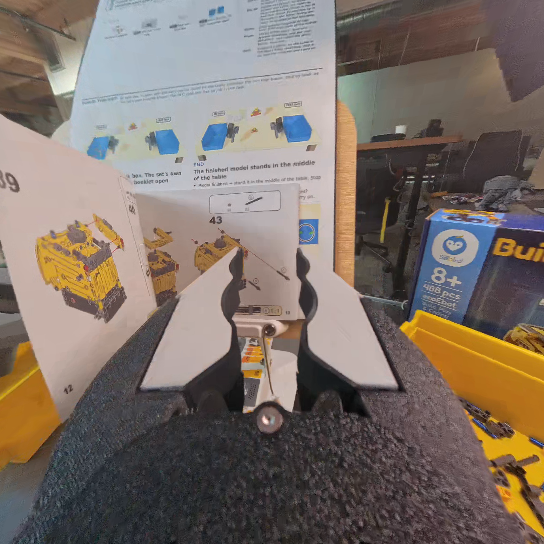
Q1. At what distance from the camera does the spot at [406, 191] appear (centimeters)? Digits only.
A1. 175.2

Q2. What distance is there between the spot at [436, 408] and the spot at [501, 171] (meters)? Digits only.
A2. 3.127

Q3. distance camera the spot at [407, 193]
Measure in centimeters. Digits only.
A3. 175.2

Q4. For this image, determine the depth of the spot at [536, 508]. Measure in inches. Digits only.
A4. 7.8

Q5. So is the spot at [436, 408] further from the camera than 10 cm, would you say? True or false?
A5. false

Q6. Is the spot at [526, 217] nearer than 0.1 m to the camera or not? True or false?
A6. false

